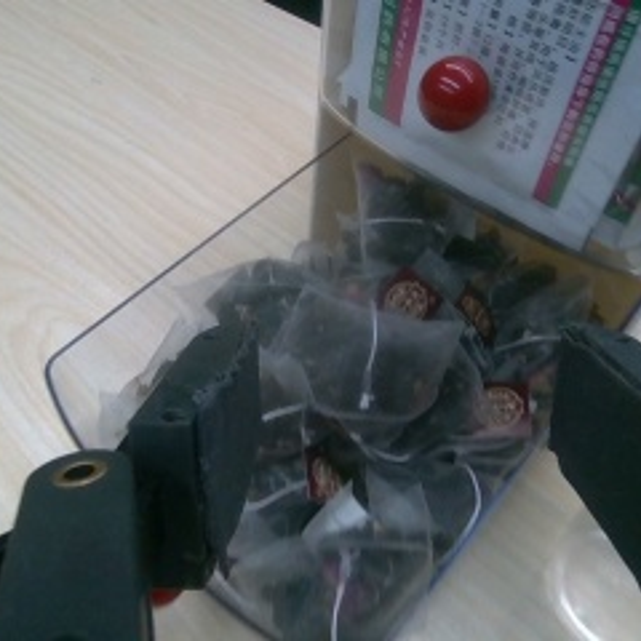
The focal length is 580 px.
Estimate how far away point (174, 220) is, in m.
0.306
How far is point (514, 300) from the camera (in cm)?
20.3
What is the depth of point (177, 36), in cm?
44.9
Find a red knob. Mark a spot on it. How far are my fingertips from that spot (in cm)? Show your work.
Where the fingertips would meet: at (400, 354), depth ≈ 11.2 cm
Red knob: at (455, 92), depth ≈ 13.4 cm
Forward = object depth − fingertip depth = 13.4 − 11.2 = 2.2 cm
Right of the fingertips ≈ 1.5 cm
Down from the fingertips ≈ -5.9 cm
Straight-line distance = √(forward² + right² + down²) = √(2.2² + 1.5² + (-5.9)²) = 6.5 cm
